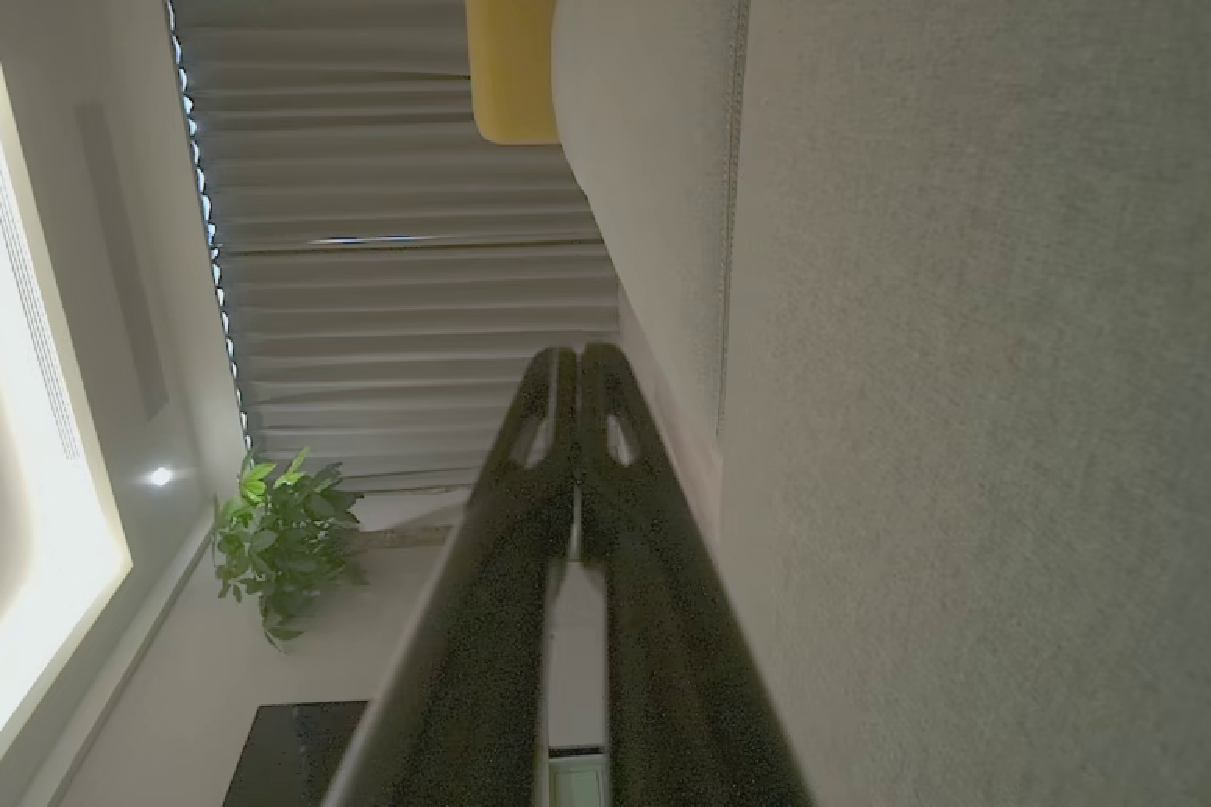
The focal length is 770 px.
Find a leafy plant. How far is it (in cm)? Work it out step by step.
Location: (281, 543)
Edges: (214, 551), (355, 546)
Size in pixels = √((355 − 214)² + (551 − 546)²) = 141 px
Actual size ≈ 61.3 cm
Distance from the camera = focal length × actual size / size in pixels = 770 × 61.3 / 141 = 334.8 cm
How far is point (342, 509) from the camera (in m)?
3.474
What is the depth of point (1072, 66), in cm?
15.5
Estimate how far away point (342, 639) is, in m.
3.310
